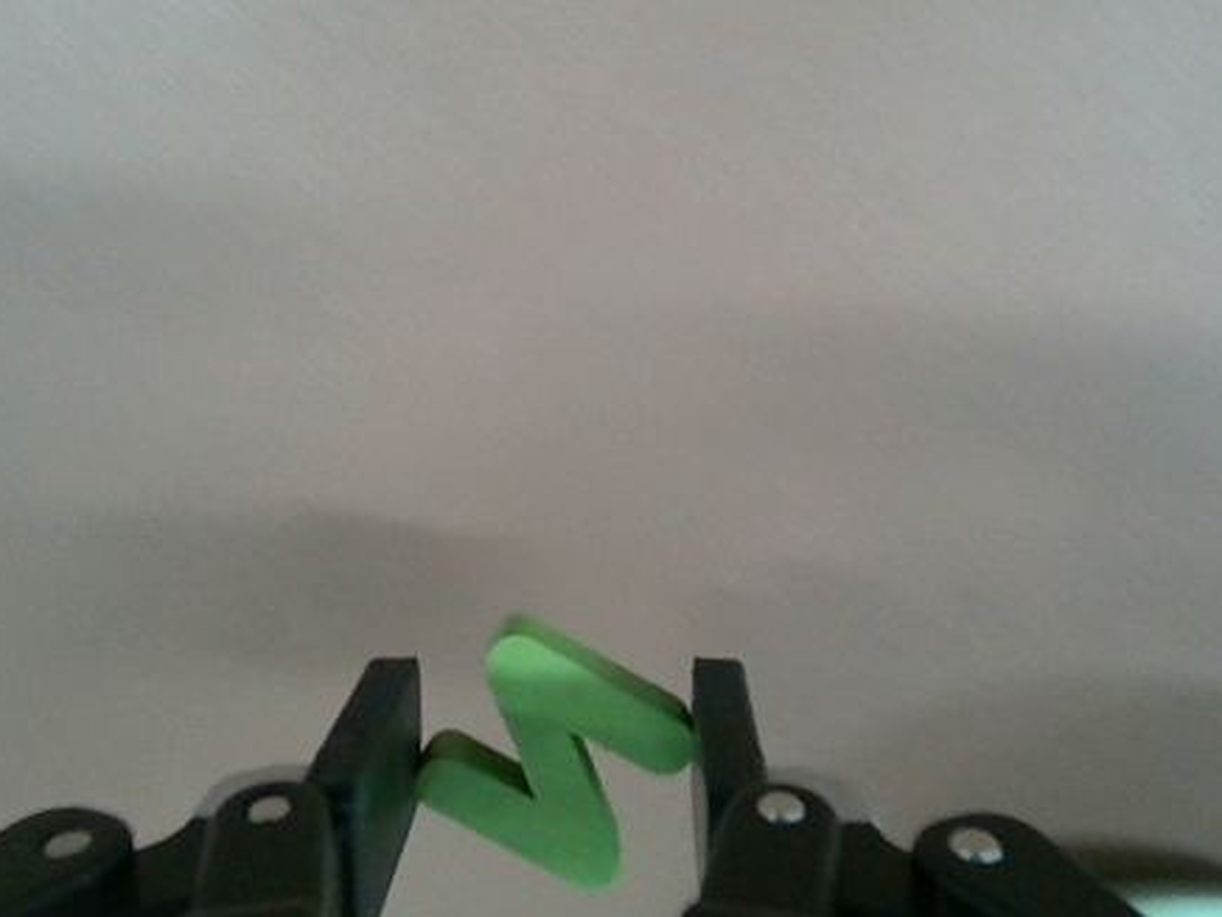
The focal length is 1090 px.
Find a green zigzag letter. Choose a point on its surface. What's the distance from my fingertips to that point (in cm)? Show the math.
Where the fingertips would meet: pixel (551, 759), depth ~ 16.4 cm
Green zigzag letter: pixel (550, 752), depth ~ 14.4 cm
Ahead = object depth - fingertip depth = 14.4 - 16.4 = -2.0 cm
Right of the fingertips ~ 0.1 cm
Down from the fingertips ~ -0.9 cm
Distance = sqrt(ahead**2 + right**2 + down**2) = sqrt((-2.0)**2 + 0.1**2 + (-0.9)**2) = 2.2 cm
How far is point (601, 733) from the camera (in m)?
0.144
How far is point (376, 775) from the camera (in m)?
0.134
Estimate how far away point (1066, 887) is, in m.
0.103
